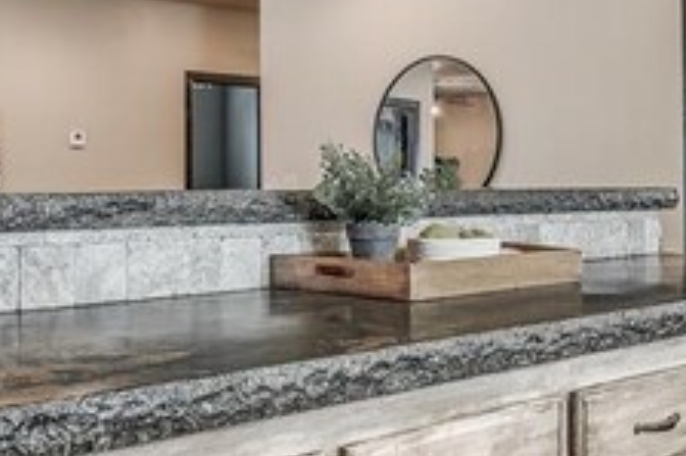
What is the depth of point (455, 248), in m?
2.05
